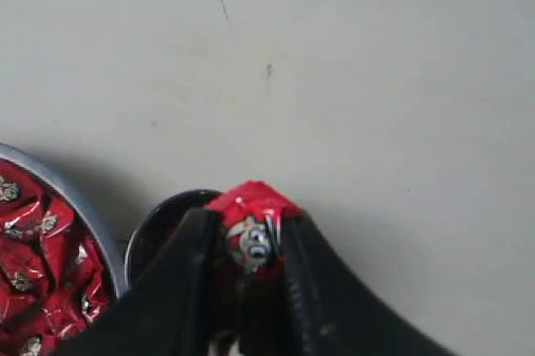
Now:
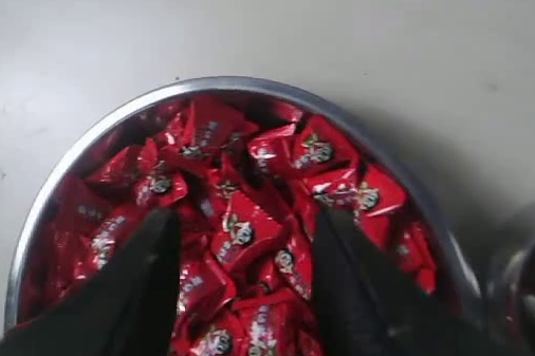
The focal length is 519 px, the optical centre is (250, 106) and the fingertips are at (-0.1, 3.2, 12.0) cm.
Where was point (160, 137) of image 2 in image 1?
out of view
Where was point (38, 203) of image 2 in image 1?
out of view
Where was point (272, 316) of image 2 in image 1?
out of view
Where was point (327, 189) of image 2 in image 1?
[16, 223]
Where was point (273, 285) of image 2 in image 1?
out of view
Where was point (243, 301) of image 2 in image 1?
out of view
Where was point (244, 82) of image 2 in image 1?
out of view
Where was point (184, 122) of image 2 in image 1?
out of view
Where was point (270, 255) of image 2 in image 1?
out of view
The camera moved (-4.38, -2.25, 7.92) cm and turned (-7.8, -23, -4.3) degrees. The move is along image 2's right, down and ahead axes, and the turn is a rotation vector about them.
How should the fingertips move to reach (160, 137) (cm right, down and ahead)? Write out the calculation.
In image 1: out of view, so can't triangulate
Depth by eye ≈ 28.5 cm
Right of the camera = (x - centre x) · depth / focal length = (160 - 250) · 28.5 / 519 = -4.9 cm
Down from the camera = (y - centre y) · depth / focal length = (137 - 106) · 28.5 / 519 = 1.7 cm
From the fingertips = (right, down, depth) - fingertips = (-4.9, 1.7, 28.5) - (-0.1, 3.2, 12.0) = (-4.8, -1.5, 16.5) cm
Between the fingers? no
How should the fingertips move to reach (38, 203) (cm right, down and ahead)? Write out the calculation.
In image 1: out of view, so can't triangulate
Depth by eye ≈ 28.5 cm
Right of the camera = (x - centre x) · depth / focal length = (38 - 250) · 28.5 / 519 = -11.6 cm
Down from the camera = (y - centre y) · depth / focal length = (203 - 106) · 28.5 / 519 = 5.3 cm
From the fingertips = (right, down, depth) - fingertips = (-11.6, 5.3, 28.5) - (-0.1, 3.2, 12.0) = (-11.5, 2.1, 16.5) cm
Between the fingers? no
